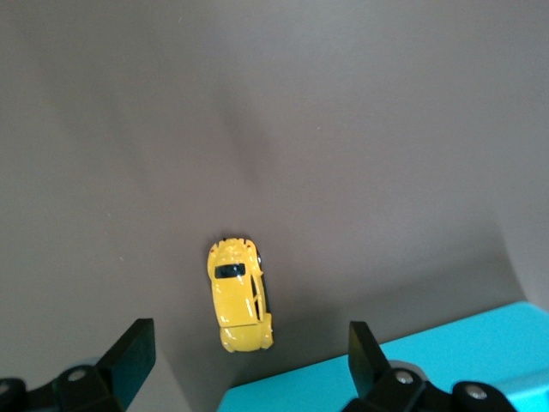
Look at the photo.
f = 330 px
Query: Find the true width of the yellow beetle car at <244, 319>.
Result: 46 mm.
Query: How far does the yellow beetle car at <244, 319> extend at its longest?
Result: 103 mm.
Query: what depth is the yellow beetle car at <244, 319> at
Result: 280 mm.
